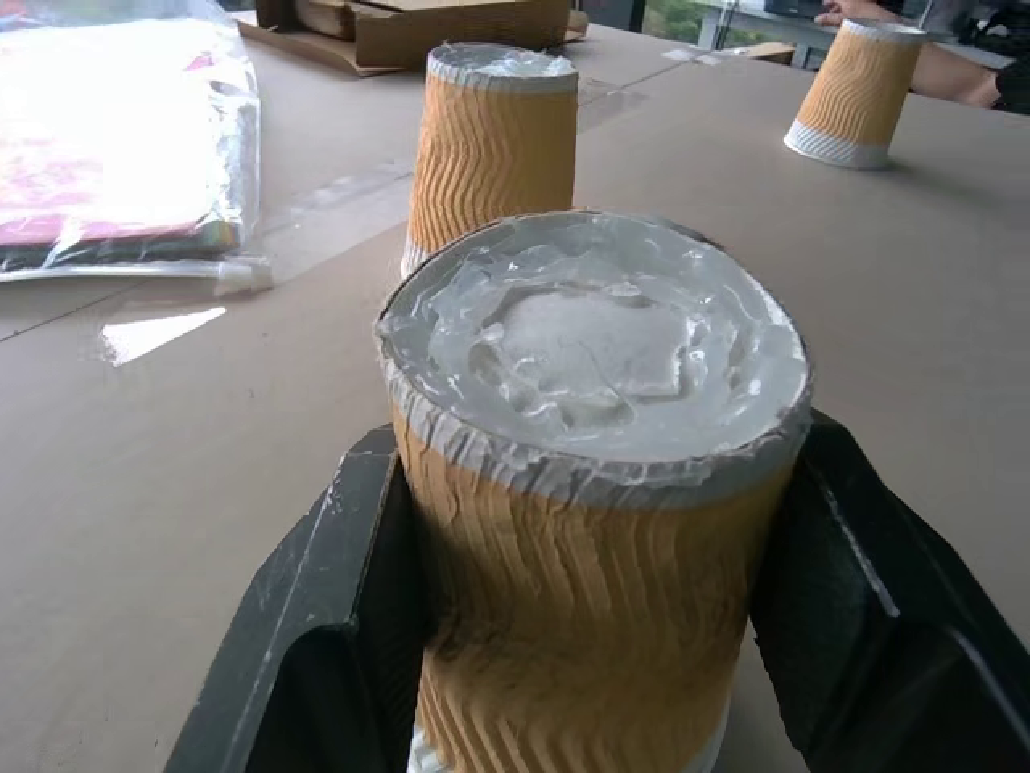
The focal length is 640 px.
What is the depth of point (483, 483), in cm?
6.4
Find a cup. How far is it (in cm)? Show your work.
Pixel: (848, 113)
Edge pixels: (816, 78), (902, 105)
Span in pixels = sqrt((902 - 816)^2 + (105 - 78)^2) = 90 px
Real span: about 5.9 cm
Distance = focal length * real span / span in pixels = 640 * 5.9 / 90 = 42.0 cm
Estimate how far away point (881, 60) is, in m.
0.409
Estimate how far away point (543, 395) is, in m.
0.070
